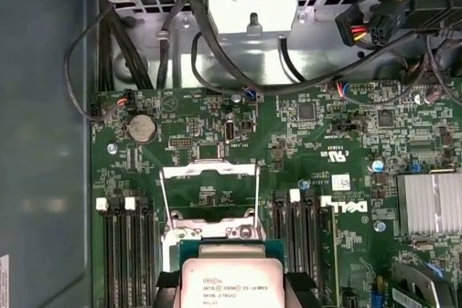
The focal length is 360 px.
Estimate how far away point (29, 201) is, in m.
0.190
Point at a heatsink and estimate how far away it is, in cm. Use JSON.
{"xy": [435, 203], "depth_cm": 25.0}
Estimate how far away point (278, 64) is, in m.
0.286
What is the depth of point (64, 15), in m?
0.240
